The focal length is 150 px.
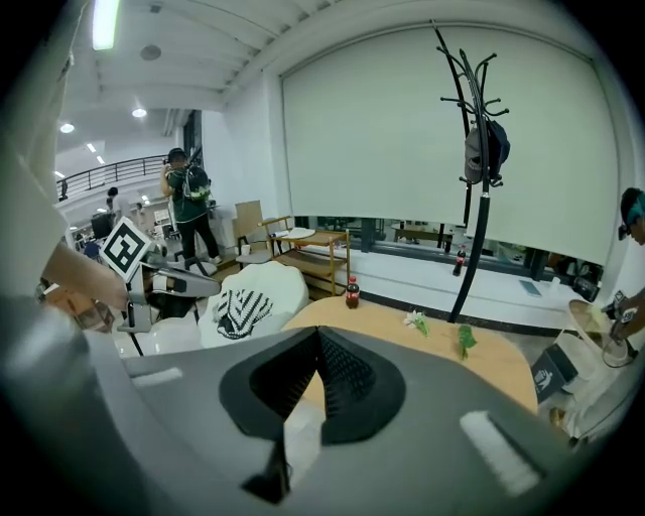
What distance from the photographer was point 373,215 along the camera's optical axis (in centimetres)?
129.2

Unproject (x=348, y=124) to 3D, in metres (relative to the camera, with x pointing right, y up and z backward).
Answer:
(0.268, 1.121, -1.122)

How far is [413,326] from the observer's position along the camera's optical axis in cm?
52.4

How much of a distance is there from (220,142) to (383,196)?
2766 millimetres

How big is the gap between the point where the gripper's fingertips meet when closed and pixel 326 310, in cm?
63.6

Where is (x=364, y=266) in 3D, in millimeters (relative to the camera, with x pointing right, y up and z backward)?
(409, -144, -1317)

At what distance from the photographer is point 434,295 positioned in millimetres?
983

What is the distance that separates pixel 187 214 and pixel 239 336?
1692mm

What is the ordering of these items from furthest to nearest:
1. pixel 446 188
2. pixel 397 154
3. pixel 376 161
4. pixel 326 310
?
pixel 376 161
pixel 397 154
pixel 446 188
pixel 326 310

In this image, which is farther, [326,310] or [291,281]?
[291,281]

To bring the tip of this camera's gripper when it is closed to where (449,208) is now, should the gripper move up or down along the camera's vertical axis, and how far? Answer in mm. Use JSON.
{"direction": "up", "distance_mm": 368}

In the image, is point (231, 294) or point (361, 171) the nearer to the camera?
point (231, 294)

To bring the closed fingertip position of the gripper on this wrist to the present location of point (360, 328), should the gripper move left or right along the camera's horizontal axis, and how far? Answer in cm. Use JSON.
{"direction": "right", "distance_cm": 17.9}

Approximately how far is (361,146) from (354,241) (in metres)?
0.975

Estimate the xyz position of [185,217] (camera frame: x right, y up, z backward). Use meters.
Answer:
(-1.655, 0.414, -1.541)

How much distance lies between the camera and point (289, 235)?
122.2cm

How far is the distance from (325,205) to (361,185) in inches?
16.92

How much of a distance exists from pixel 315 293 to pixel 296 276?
43.4 centimetres

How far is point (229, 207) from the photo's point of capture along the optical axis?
92.79 inches

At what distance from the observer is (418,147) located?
0.897 metres

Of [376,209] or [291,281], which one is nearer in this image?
[291,281]

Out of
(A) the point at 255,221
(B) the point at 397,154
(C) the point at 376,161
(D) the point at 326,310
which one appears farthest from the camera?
(A) the point at 255,221

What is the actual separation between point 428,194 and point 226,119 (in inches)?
116.73

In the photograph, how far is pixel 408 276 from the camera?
1096mm

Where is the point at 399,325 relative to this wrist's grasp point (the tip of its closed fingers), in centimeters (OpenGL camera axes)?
(34.6, -25.9, -44.9)

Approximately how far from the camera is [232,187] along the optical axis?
7.040ft

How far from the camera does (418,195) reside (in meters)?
1.020
